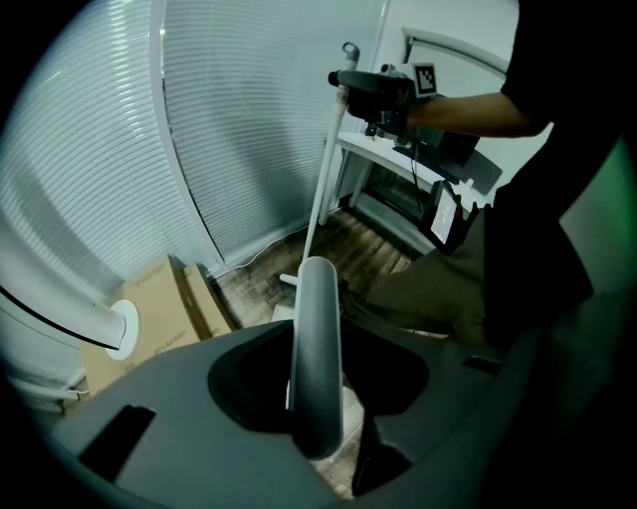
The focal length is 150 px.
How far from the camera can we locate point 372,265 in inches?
45.38

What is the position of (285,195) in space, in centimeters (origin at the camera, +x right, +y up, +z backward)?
(-21.0, 36.7, -92.2)

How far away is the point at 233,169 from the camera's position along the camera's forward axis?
0.560m

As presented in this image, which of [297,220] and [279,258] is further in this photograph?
[297,220]

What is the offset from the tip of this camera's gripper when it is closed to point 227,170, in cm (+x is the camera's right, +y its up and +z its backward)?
(-39.6, 40.6, -43.2)

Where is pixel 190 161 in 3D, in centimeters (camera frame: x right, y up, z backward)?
(-46.5, 33.3, -40.0)

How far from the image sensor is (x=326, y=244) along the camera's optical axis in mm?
1222

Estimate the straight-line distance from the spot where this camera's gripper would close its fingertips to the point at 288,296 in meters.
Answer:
0.857

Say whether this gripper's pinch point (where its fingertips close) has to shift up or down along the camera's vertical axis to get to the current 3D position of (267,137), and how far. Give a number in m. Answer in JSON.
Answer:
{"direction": "up", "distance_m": 0.575}

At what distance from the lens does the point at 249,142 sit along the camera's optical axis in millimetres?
527

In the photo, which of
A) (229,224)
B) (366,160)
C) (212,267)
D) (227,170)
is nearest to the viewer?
(227,170)

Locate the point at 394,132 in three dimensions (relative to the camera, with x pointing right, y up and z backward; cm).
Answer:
(15.1, 23.6, -23.0)

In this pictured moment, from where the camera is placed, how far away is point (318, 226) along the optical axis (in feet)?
4.367

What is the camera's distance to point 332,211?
1480 mm

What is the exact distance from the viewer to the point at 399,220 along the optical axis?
4.873ft

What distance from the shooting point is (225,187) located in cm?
59.0

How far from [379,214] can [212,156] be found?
1.500m

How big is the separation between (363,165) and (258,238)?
3.866 feet

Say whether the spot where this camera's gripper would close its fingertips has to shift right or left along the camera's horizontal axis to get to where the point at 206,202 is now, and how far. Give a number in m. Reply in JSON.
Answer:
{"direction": "left", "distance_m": 0.503}

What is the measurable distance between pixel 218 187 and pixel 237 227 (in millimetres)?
278

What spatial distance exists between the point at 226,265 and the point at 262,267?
0.799 ft

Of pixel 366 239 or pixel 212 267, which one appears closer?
pixel 212 267

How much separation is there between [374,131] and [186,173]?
1.129 metres

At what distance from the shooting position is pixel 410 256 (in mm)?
1265

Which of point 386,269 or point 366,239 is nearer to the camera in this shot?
point 386,269

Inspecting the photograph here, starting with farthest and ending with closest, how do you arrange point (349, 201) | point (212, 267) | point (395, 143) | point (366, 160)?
point (349, 201) → point (366, 160) → point (395, 143) → point (212, 267)

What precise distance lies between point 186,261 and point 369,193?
6.214 ft
